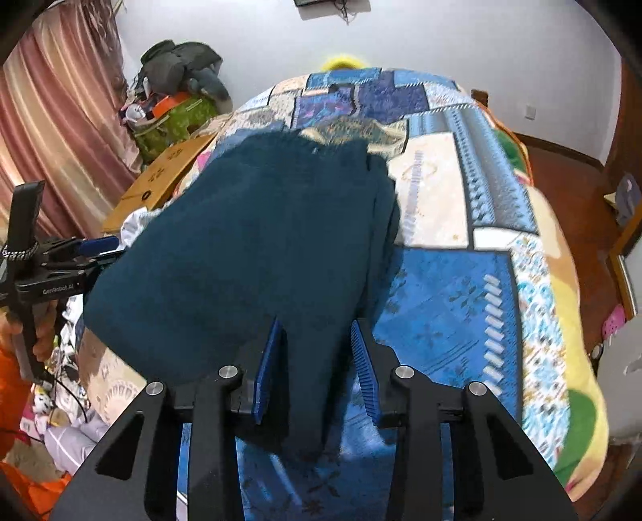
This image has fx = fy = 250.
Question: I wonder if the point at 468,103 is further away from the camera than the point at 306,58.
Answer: Nope

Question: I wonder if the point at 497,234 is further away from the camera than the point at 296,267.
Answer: Yep

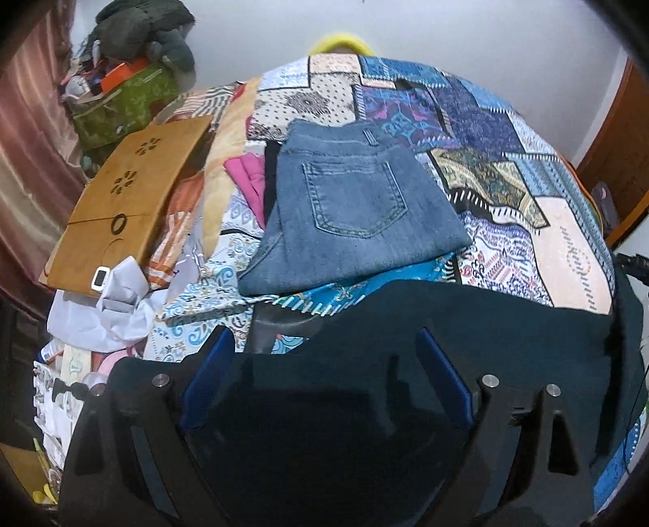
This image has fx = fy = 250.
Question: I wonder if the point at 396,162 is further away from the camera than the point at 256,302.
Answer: Yep

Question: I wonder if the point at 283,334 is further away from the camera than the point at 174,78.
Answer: Nope

